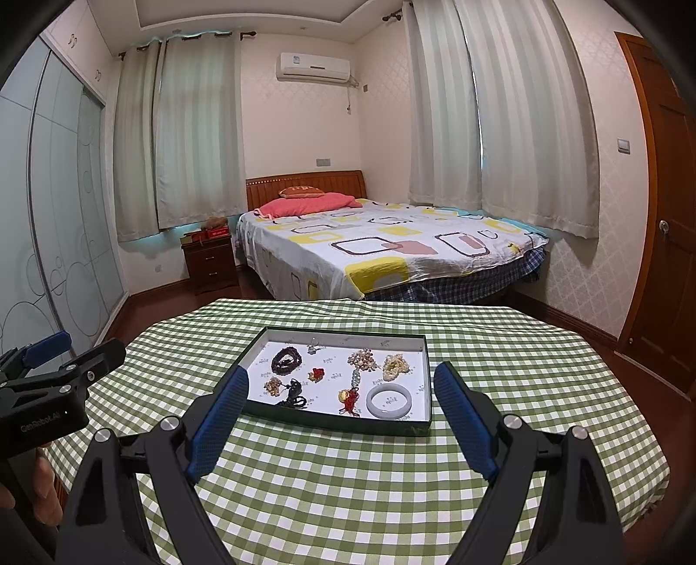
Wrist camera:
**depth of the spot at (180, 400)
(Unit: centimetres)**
38.7 centimetres.

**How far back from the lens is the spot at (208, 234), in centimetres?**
208.5 centimetres.

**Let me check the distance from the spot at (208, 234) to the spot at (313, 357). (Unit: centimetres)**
204.4 centimetres.

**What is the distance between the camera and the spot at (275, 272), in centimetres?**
139.5 centimetres.

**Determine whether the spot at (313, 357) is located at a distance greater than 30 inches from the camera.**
No.

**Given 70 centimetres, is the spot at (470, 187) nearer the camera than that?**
No.

